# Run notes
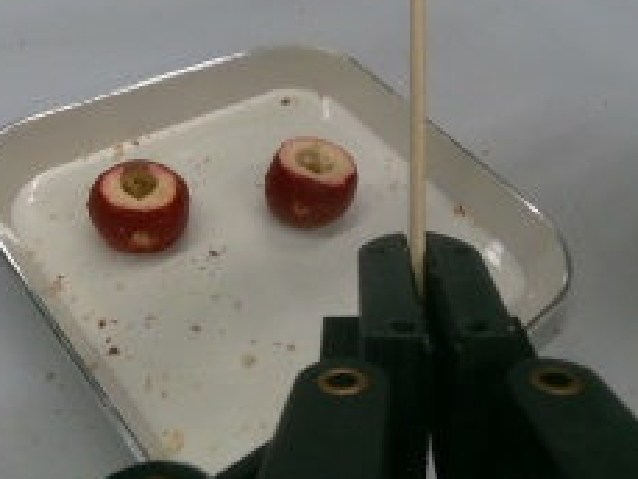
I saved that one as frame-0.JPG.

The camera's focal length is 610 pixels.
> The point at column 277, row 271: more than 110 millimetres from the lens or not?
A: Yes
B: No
A
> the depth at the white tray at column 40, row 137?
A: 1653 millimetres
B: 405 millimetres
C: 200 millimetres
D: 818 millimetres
C
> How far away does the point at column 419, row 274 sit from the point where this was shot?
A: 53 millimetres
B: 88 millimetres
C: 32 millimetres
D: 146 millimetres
B
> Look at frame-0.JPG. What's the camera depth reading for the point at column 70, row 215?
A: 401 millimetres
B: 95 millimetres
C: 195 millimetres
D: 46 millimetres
C
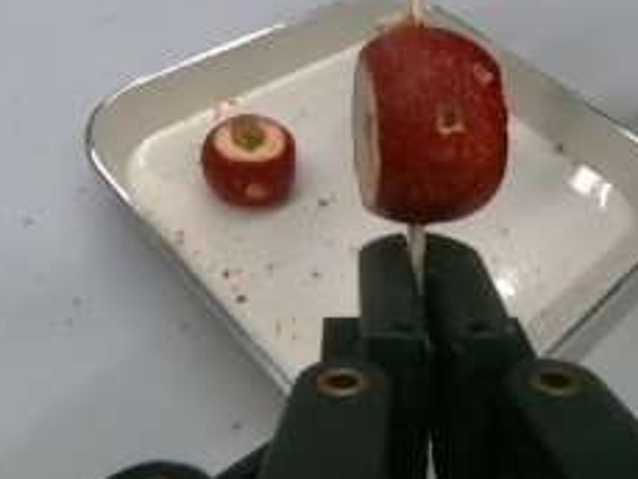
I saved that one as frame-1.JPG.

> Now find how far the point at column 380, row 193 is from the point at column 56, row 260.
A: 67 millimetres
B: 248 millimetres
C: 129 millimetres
C
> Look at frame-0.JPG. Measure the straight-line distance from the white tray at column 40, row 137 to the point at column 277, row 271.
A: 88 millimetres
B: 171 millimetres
A
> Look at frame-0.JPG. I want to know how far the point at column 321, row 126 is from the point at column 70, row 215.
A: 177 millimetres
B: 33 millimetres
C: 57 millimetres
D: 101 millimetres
D
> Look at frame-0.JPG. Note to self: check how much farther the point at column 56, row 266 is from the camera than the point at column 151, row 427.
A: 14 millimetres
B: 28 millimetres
B
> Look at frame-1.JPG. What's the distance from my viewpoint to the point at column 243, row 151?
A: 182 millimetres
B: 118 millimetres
A
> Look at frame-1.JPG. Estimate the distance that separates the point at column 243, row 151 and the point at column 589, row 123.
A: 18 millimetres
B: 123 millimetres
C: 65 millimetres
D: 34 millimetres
B
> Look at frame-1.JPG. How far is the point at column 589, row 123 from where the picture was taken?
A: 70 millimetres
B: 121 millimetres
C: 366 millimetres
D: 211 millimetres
D
